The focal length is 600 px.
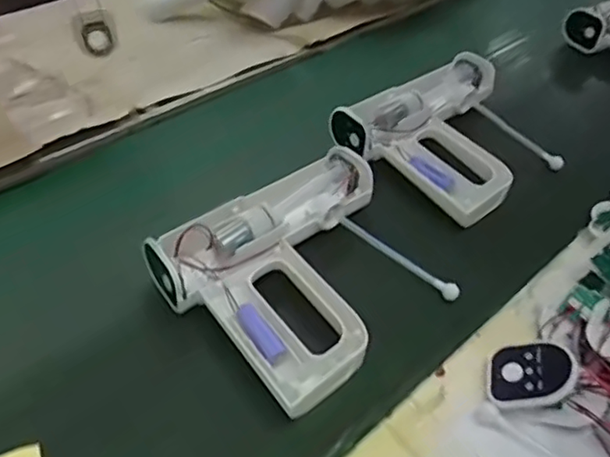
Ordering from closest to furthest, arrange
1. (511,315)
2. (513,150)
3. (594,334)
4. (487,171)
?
(594,334), (511,315), (487,171), (513,150)

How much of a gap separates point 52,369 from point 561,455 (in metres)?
0.600

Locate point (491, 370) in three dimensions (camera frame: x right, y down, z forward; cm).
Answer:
(12.8, 9.8, 41.5)

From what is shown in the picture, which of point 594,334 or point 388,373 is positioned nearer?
point 594,334

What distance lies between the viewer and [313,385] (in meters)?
0.410

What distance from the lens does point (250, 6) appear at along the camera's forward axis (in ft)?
2.818

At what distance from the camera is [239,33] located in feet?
2.712

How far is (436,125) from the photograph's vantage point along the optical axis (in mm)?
639

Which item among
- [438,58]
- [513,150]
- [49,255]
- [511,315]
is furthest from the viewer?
[438,58]

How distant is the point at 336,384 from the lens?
41.8 cm

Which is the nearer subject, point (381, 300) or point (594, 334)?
point (594, 334)

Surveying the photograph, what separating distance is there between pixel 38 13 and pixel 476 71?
59.5 cm

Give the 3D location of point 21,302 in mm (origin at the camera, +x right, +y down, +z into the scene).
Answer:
(-349, 92, 741)

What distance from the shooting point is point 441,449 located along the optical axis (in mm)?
380

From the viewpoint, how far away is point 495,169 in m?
0.592

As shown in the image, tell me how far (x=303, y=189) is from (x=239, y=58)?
0.953 feet

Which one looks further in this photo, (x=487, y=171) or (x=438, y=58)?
(x=438, y=58)

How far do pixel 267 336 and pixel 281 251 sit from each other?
8.6 centimetres

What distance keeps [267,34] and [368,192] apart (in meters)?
0.378

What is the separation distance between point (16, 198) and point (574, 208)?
65.1 centimetres

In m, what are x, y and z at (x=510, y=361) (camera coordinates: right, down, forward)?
(0.140, 0.091, 0.411)

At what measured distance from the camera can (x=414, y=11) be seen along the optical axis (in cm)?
92.2

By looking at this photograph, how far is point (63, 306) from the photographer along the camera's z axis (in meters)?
0.765
